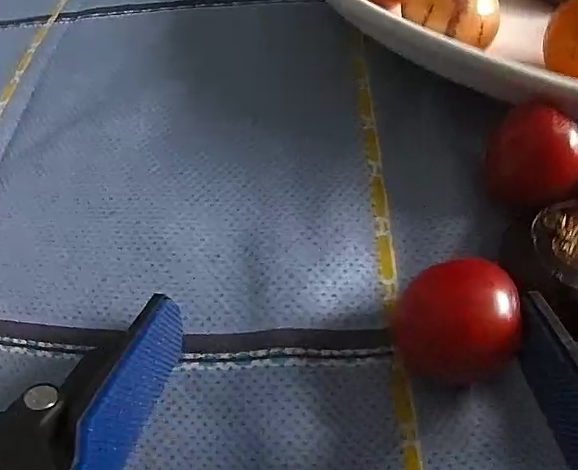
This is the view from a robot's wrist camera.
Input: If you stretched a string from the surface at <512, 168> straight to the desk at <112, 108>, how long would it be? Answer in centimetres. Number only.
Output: 14.7
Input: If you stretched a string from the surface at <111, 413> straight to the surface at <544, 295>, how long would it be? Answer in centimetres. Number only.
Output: 10.3
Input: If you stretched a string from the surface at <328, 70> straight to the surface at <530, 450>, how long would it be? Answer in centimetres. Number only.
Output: 15.1
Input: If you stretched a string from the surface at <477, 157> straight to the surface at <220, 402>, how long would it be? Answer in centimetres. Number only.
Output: 11.4
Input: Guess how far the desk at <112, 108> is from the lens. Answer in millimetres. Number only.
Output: 176
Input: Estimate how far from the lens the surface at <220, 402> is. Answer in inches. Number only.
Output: 4.7
